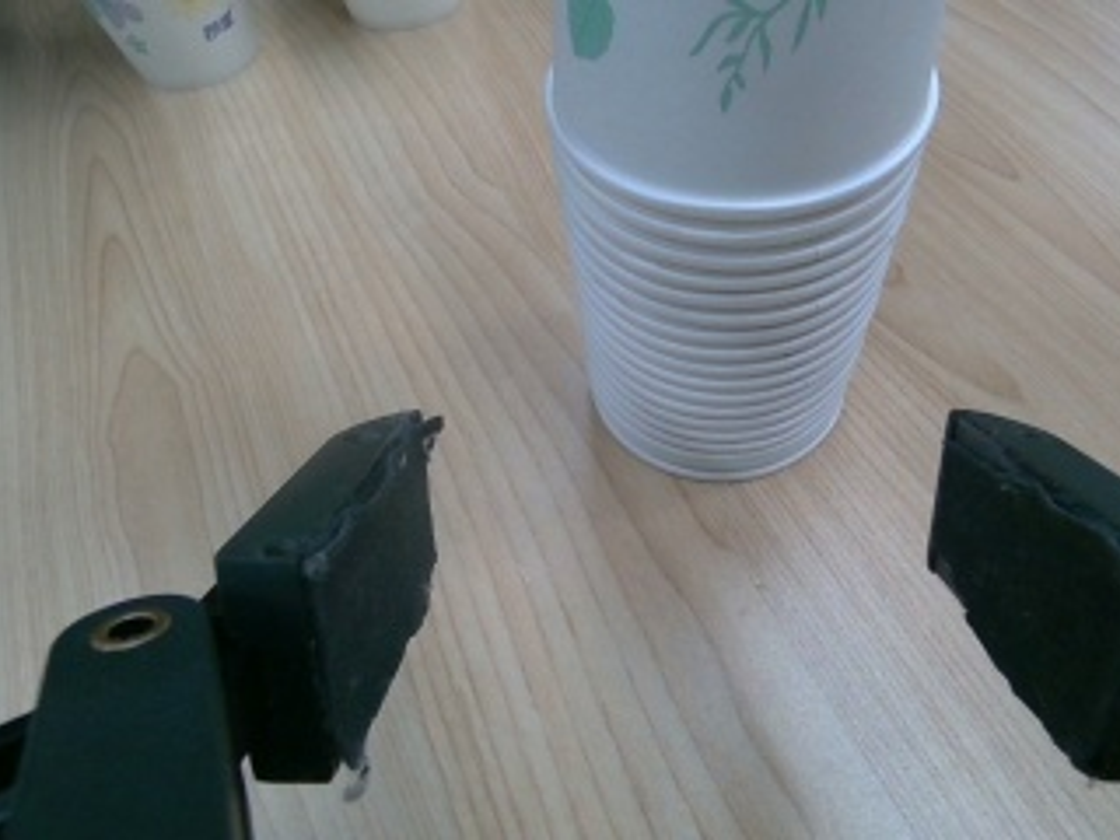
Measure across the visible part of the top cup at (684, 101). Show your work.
Actual size: about 6.1 cm
Opposite edges: (554, 101), (925, 101)
Size in the image = 925 - 554 = 371 px
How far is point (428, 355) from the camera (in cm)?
23.2
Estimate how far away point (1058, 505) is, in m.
0.076
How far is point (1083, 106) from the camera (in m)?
0.273
